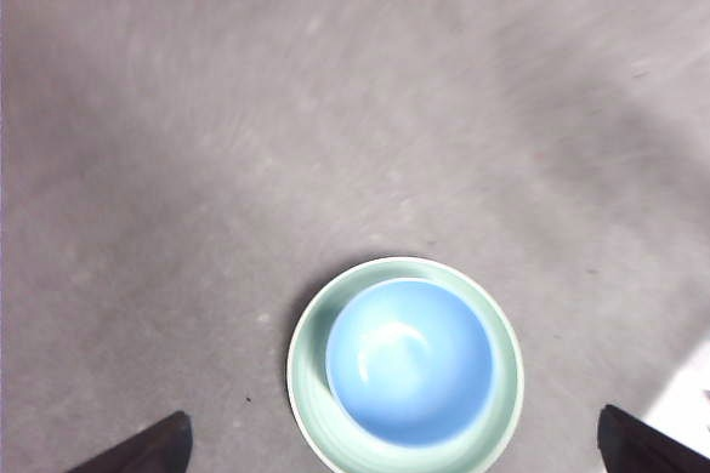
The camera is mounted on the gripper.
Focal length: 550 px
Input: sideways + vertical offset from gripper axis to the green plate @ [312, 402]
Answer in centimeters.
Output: left 7.0 cm / down 17.0 cm
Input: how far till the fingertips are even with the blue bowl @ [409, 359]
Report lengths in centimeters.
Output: 31.9 cm
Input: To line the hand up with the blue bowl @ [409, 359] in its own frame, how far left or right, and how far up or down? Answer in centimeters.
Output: right 0.9 cm / down 15.0 cm
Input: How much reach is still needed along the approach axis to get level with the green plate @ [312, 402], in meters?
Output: 0.284 m
